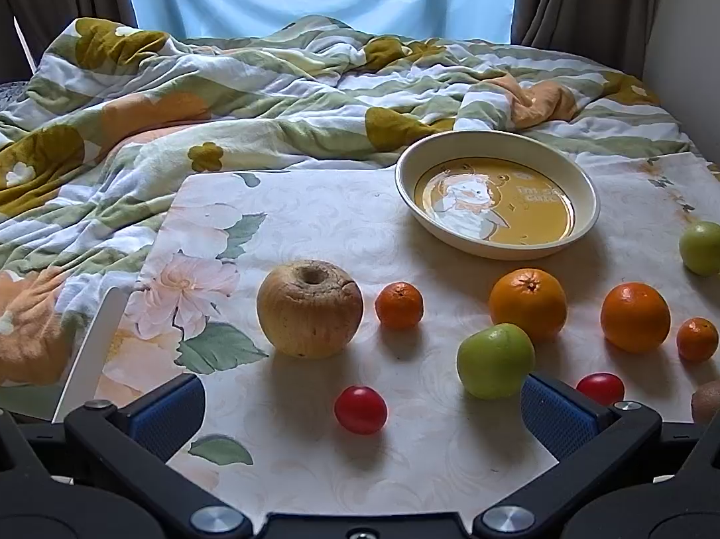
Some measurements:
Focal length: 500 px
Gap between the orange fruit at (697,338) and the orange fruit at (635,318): 0.019 m
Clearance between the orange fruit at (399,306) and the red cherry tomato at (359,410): 0.065 m
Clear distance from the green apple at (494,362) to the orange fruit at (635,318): 0.081 m
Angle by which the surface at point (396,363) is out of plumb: 90 deg
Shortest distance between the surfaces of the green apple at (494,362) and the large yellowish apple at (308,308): 0.067 m
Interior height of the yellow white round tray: 0.029 m
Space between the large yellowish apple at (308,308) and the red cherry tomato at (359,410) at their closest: 0.028 m
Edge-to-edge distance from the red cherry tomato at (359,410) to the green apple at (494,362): 0.051 m
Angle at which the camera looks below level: 44 deg
